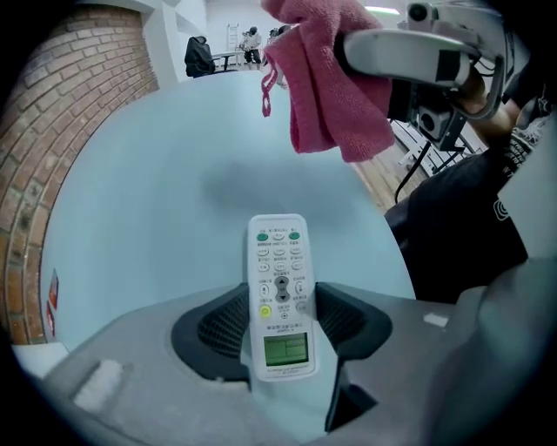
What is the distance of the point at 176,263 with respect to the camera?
94 mm

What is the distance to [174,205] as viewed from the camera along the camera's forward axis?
0.378 feet

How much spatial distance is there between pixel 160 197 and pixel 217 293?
0.122 meters

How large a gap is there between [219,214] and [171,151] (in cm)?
14.2

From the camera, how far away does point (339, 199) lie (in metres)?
0.144

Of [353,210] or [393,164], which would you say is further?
[393,164]

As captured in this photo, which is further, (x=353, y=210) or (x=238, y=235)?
(x=353, y=210)

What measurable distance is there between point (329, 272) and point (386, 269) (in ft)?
0.245

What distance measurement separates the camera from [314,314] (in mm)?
79

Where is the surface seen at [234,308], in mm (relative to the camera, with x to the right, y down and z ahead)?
(-27, 52, 65)

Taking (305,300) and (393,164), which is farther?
(393,164)

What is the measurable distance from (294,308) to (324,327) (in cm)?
2.5

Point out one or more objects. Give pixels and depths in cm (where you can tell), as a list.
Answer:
- white remote control (280, 261): 9.1 cm
- cloth (326, 78)

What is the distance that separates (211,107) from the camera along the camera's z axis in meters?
0.205

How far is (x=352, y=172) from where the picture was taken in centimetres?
16.6

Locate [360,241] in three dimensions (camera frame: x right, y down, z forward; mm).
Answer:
(85, 24, 126)

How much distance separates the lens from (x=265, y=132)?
17.7cm

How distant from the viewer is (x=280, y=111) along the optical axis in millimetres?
216
